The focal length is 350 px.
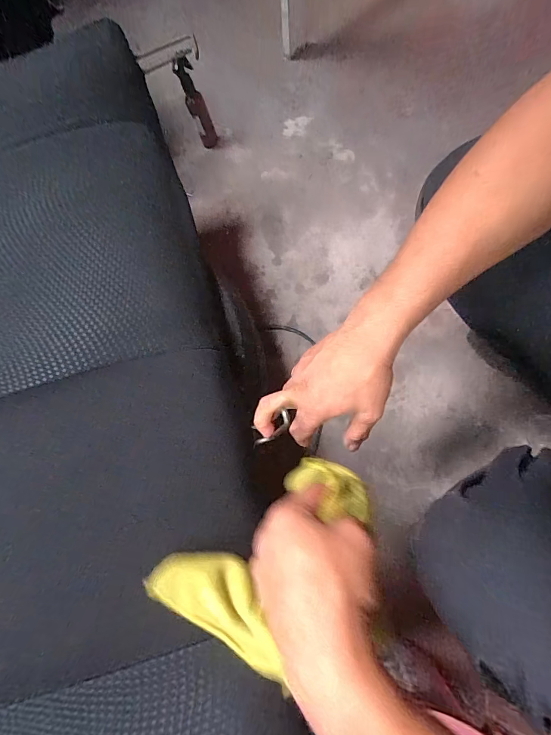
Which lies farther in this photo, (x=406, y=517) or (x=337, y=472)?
(x=406, y=517)

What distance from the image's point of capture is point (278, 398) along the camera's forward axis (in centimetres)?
35.4

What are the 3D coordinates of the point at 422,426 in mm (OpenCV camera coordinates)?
(249, 100, 593)

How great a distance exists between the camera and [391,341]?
0.298 meters

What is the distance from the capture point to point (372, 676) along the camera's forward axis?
18.1 cm

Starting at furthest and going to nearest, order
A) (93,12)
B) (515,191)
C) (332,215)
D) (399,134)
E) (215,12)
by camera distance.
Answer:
1. (93,12)
2. (215,12)
3. (399,134)
4. (332,215)
5. (515,191)

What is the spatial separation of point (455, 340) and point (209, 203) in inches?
21.93

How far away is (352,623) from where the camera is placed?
0.196 meters

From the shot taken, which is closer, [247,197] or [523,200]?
[523,200]

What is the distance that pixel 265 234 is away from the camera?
2.315 feet

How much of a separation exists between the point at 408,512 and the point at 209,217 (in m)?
0.673

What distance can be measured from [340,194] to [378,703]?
0.749m

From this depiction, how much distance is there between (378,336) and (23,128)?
0.577 meters

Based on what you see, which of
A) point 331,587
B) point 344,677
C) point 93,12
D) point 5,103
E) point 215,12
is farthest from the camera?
point 93,12

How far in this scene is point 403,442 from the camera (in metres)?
0.595

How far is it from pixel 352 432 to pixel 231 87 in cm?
83.2

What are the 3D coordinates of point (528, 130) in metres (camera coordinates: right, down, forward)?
(0.181, -0.170, 0.252)

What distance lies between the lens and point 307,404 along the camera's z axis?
0.338 meters

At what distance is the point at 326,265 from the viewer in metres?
0.678

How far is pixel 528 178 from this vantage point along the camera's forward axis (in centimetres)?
25.2

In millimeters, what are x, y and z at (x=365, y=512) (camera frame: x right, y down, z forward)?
(75, 121, 291)

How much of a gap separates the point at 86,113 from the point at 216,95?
1.299ft

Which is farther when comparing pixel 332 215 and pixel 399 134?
pixel 399 134
